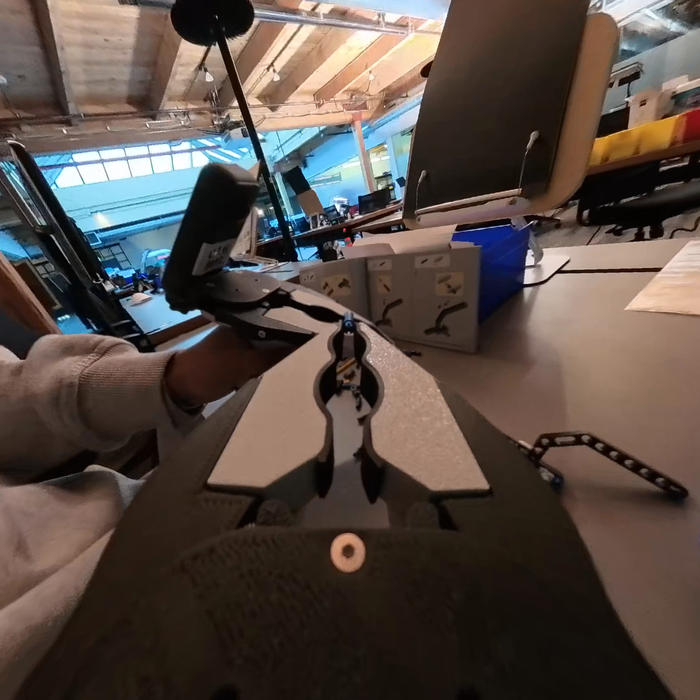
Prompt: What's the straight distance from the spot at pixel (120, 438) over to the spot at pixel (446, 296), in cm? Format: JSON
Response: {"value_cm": 38.4}

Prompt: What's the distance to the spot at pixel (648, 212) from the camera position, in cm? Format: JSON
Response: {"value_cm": 170.6}

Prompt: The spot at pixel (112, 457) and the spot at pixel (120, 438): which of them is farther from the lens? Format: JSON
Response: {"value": "spot at pixel (112, 457)"}

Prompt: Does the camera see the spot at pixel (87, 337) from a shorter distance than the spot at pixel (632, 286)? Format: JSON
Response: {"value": true}

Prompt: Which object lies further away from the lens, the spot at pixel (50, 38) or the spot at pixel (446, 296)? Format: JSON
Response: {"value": "spot at pixel (50, 38)"}

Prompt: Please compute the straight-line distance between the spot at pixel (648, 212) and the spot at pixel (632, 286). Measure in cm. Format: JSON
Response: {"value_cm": 200.2}

